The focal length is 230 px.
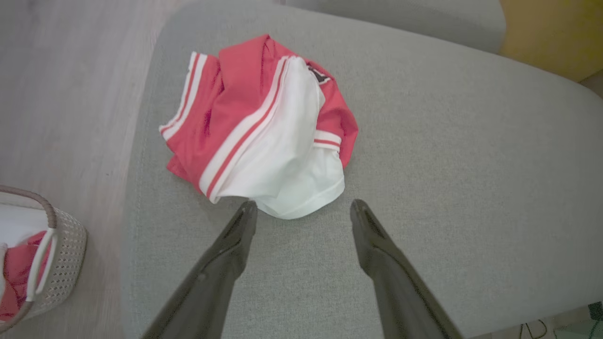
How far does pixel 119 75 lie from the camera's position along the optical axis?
26.58 inches

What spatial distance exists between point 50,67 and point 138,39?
0.821 ft

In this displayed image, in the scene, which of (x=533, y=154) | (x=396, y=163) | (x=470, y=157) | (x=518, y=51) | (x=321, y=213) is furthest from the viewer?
(x=518, y=51)

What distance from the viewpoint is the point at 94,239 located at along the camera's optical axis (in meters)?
0.520

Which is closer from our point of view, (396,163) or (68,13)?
(396,163)

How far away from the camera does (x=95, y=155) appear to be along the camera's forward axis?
1.907ft

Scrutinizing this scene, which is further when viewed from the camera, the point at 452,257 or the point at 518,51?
the point at 518,51

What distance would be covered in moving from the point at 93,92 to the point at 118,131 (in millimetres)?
145

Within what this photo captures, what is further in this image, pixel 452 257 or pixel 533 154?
pixel 533 154

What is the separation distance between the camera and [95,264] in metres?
0.505

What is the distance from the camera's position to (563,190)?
0.504 metres

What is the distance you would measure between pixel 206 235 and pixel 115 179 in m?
0.473

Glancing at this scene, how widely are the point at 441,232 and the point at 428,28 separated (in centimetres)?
56.0

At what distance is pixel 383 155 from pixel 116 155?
2.109ft

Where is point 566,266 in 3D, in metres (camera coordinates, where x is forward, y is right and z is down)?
(0.433, 0.515, 0.189)

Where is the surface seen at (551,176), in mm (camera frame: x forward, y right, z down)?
(503, 555, 15)

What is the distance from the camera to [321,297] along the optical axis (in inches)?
10.83

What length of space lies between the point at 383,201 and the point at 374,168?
0.051 metres

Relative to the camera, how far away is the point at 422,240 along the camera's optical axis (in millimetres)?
344

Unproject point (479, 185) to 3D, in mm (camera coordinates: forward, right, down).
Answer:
(424, 324, 29)

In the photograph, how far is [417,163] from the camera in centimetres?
39.4

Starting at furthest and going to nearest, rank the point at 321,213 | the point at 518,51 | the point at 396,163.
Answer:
the point at 518,51
the point at 396,163
the point at 321,213

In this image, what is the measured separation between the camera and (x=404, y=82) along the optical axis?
430mm
